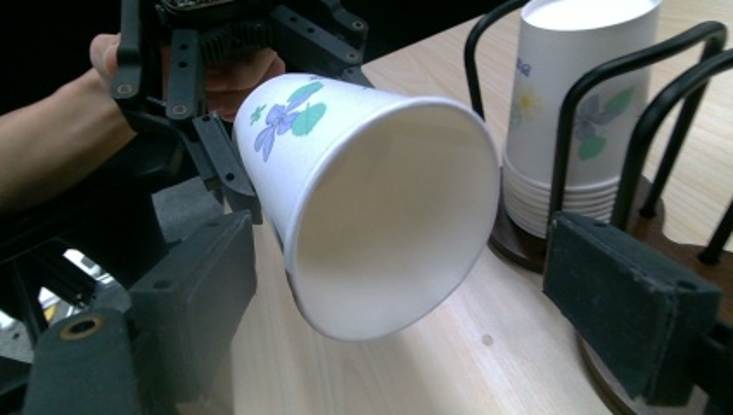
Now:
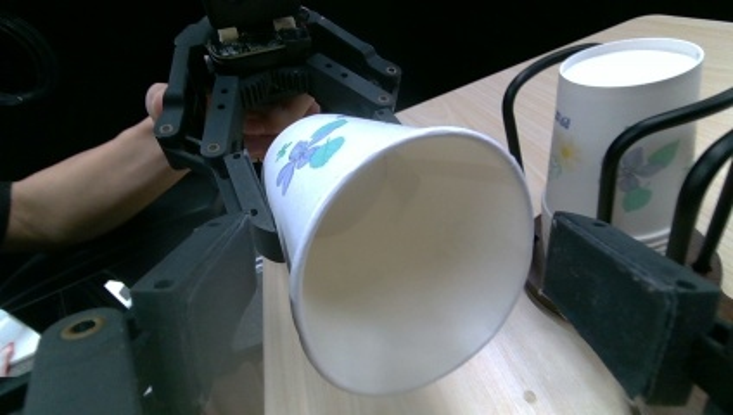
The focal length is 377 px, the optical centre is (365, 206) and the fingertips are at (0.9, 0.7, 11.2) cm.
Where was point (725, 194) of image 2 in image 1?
[673, 141]
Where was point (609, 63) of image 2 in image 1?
[571, 5]
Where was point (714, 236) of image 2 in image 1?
[660, 182]
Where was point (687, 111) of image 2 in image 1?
[644, 54]
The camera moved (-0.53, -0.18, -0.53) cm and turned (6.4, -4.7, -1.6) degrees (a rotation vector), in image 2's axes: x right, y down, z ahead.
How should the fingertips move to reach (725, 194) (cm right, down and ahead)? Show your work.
In image 1: (673, 141)
Lens distortion: small
Corrected for the turn = (673, 141) rotated by (-6.4, 4.7, 1.6) degrees = (725, 190)
Parallax in y = 190 - 194 = -4 px, too small to triangulate
Depth by eye ≈ 17.9 cm
Right of the camera = (x - centre x) * depth / focal length = (725 - 365) * 17.9 / 377 = 17.1 cm
Down from the camera = (y - centre y) * depth / focal length = (194 - 206) * 17.9 / 377 = -0.6 cm
Offset = (right, down, depth) - fingertips = (17.1, -0.6, 17.9) - (0.9, 0.7, 11.2) = (16.2, -1.3, 6.7) cm
Would closing now pinch that exact spot? no
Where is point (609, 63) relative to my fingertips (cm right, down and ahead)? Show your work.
In image 1: (571, 5)
Lens distortion: small
Corrected for the turn = (571, 5) rotated by (-6.4, 4.7, 1.6) degrees = (606, 54)
Parallax in y = 54 - 63 = -9 px, too small to triangulate
Depth by eye ≈ 17.5 cm
Right of the camera ≈ 11.4 cm
Down from the camera ≈ -6.8 cm
Offset = (right, down, depth) - fingertips = (11.4, -6.8, 17.5) - (0.9, 0.7, 11.2) = (10.5, -7.5, 6.3) cm
Would closing now pinch that exact spot? no
